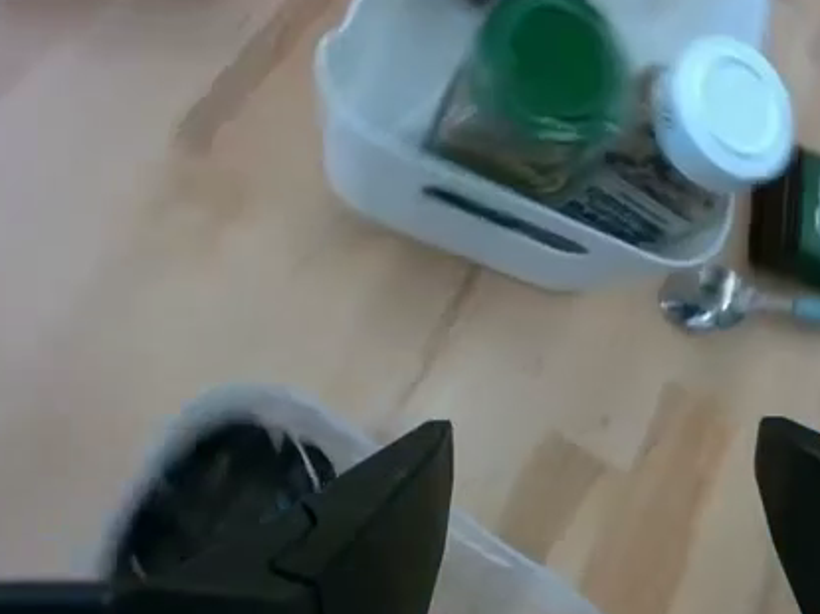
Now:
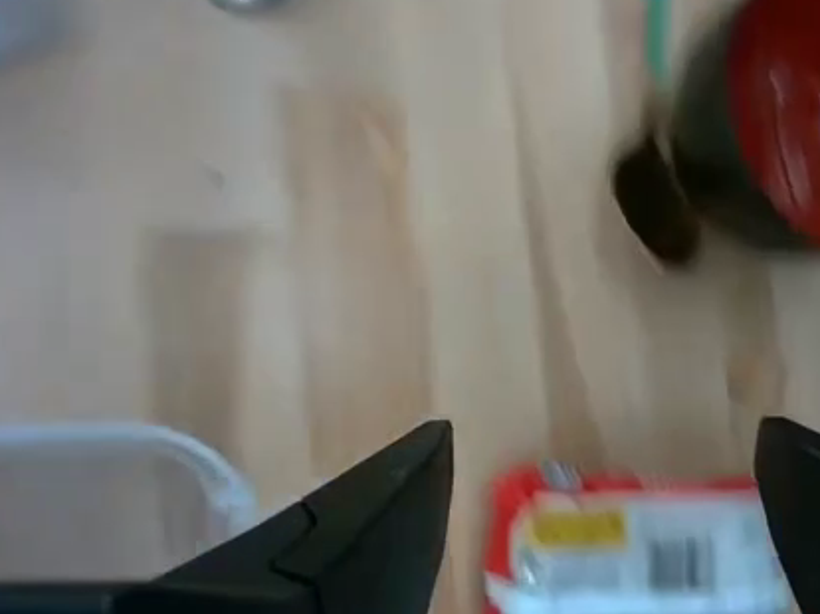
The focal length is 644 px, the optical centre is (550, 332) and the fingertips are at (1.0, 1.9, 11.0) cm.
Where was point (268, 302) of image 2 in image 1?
[587, 515]
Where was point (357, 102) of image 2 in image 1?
[711, 413]
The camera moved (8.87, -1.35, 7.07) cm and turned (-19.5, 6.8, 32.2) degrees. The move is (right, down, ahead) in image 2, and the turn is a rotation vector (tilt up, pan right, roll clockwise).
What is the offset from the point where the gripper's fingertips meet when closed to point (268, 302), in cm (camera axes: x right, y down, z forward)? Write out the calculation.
Same point in image 1: (587, 515)
Lens distortion: small
Corrected for the turn = (587, 515) rotated by (19.5, -6.8, -32.2) degrees = (543, 276)
Shift in x = 543 − 268 = 275 px
Pixels from centre = 543 − 550 = -7 px
Depth = (focal length × move right − pixels from centre × move ahead) / shift = (644 × 8.87 − (-7) × 7.07) / 275 = (5712.28 − (-49.49)) / 275 = 5761.77 / 275 = 21.0 cm
Right of the camera = (x − centre x) × depth / focal length = (268 − 550) × 21.0 / 644 = -9.2 cm
Down from the camera = (y − centre y) × depth / focal length = (302 − 332) × 21.0 / 644 = -1.0 cm
Offset = (right, down, depth) − fingertips = (-9.2, -1.0, 21.0) − (1.0, 1.9, 11.0) = (-10.2, -2.9, 10.0) cm
Would closing now pinch that exact spot? no
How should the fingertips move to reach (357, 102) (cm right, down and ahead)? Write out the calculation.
Same point in image 1: (711, 413)
Lens distortion: small
Corrected for the turn = (711, 413) rotated by (19.5, -6.8, -32.2) degrees = (597, 124)
Shift in x = 597 − 357 = 240 px
Pixels from centre = 597 − 550 = 47 px
Depth = (focal length × move right − pixels from centre × move ahead) / shift = (644 × 8.87 − 47 × 7.07) / 240 = (5712.28 − 332.29) / 240 = 5379.99 / 240 = 22.4 cm
Right of the camera = (x − centre x) × depth / focal length = (357 − 550) × 22.4 / 644 = -6.7 cm
Down from the camera = (y − centre y) × depth / focal length = (102 − 332) × 22.4 / 644 = -8.0 cm
Offset = (right, down, depth) − fingertips = (-6.7, -8.0, 22.4) − (1.0, 1.9, 11.0) = (-7.7, -9.9, 11.4) cm
Would closing now pinch that exact spot? no
